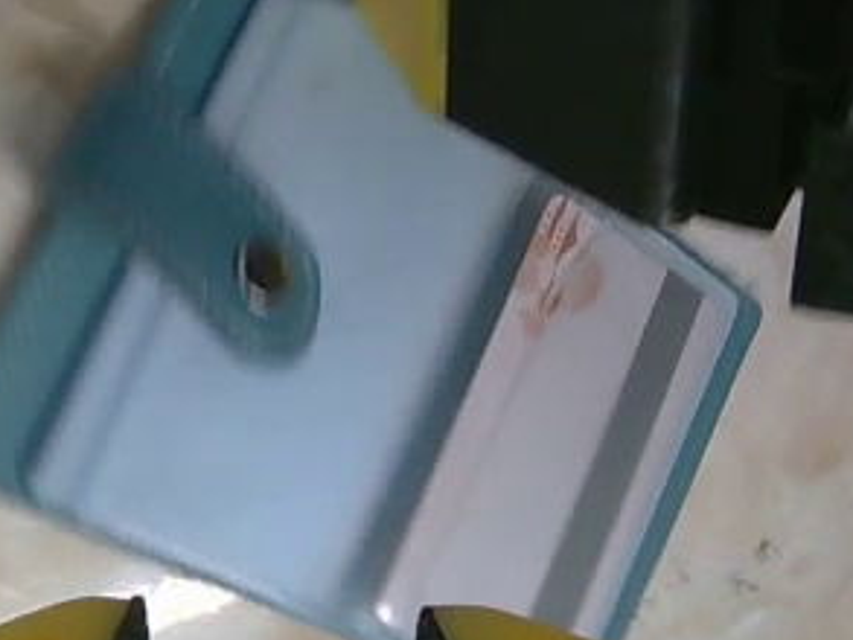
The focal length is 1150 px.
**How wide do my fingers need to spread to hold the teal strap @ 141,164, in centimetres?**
2.1 centimetres

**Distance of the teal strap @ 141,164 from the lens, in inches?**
6.9 inches

